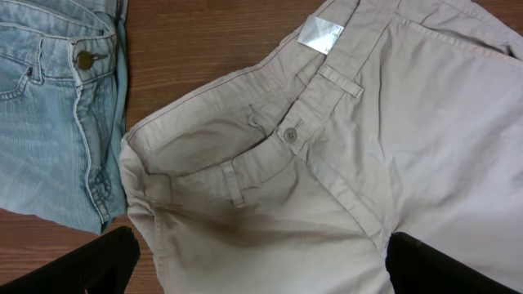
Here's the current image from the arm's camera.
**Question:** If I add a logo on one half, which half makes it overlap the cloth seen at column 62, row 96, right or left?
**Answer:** left

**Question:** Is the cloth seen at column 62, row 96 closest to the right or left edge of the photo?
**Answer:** left

